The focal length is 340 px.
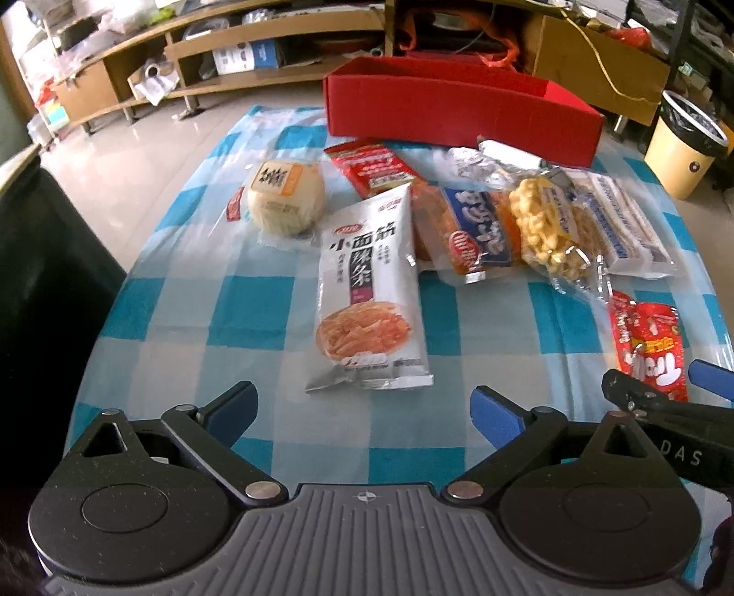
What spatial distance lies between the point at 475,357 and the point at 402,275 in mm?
69

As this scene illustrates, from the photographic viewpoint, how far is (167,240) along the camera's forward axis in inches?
10.31

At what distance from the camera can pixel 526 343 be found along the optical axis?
20.6cm

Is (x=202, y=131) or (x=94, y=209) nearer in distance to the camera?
(x=94, y=209)

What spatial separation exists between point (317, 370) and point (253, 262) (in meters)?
0.104

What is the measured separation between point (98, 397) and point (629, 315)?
395 mm

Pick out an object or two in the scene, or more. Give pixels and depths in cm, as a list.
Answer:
- white noodle packet (367, 294): 19.3 cm

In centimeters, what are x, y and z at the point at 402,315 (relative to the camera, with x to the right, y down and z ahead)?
(1.9, 0.3, 18.0)

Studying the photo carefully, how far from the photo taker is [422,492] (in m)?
0.060

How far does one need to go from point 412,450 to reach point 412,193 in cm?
16.7

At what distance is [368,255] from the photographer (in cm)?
20.3

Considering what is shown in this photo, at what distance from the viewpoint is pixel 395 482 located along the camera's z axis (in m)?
0.171

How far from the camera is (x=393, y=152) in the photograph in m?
0.314

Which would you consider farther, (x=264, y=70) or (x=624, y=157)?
(x=264, y=70)

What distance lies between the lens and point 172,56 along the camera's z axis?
726 millimetres

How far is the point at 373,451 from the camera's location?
18.0cm

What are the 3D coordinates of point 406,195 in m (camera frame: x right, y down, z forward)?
(0.027, -0.078, 0.221)

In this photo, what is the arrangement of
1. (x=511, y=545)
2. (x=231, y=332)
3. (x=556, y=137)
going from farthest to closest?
(x=556, y=137) > (x=231, y=332) > (x=511, y=545)
